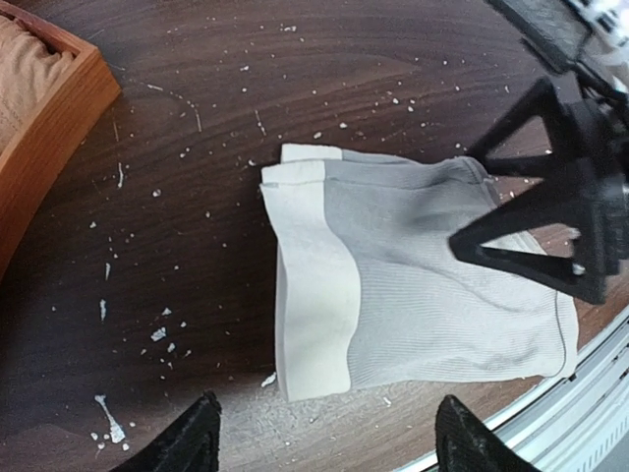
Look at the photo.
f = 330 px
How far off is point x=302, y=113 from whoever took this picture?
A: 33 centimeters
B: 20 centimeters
B: 20 centimeters
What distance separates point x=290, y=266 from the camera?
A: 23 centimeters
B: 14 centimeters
B: 14 centimeters
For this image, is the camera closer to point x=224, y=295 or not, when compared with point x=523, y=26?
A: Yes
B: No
B: No
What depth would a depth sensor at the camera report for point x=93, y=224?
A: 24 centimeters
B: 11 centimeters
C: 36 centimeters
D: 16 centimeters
D: 16 centimeters
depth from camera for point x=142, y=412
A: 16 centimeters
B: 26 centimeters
A: 16 centimeters
